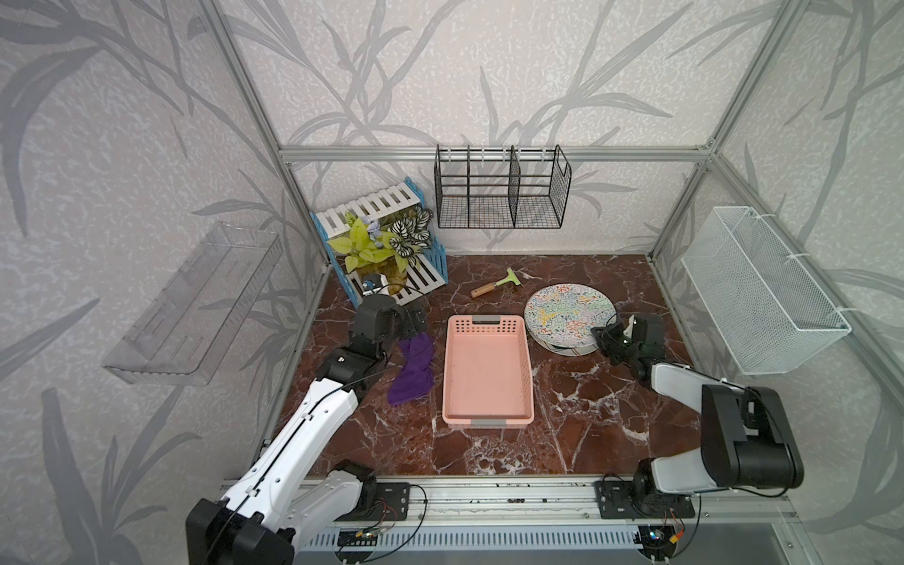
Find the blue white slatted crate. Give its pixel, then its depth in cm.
(327, 221), 92.6 cm
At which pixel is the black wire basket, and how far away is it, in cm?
(474, 188), 106.2 cm
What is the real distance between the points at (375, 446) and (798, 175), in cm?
111.2
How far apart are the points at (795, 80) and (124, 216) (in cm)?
129.9
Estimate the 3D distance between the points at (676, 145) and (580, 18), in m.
0.442
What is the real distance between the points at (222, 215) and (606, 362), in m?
1.028
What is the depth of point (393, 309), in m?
0.585
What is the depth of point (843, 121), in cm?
64.3
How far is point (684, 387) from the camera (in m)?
0.578
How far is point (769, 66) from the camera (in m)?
0.782
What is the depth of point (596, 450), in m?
0.823
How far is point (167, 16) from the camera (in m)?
0.639
